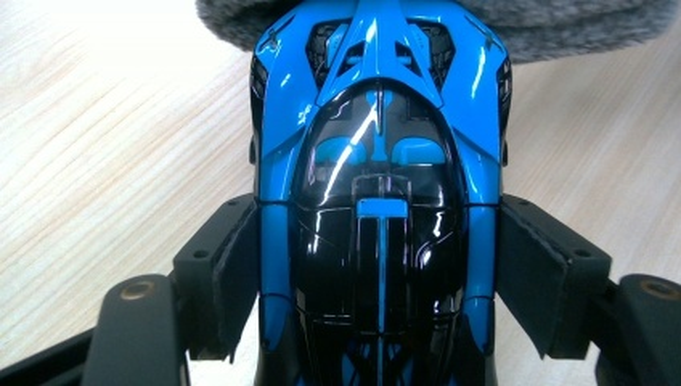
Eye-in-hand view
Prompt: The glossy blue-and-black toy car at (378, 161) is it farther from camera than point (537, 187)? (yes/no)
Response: no

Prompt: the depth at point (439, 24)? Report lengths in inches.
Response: 3.3in

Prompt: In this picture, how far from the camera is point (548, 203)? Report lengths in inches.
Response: 6.6in

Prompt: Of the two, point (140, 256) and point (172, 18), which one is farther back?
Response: point (172, 18)

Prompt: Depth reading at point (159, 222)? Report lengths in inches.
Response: 6.6in

